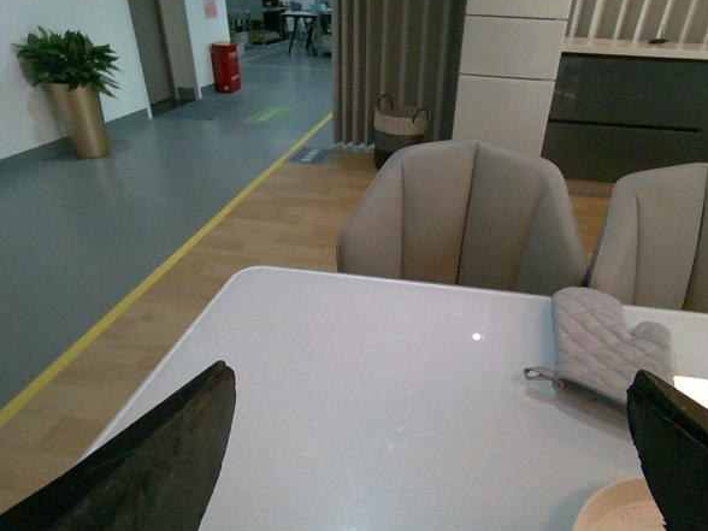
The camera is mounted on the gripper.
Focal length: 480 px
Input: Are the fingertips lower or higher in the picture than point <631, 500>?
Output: higher
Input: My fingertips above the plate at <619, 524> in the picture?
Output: yes
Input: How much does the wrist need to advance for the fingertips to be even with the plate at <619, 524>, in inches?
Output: 7.2 in
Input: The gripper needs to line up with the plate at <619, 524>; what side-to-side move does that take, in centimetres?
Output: 20.2 cm right
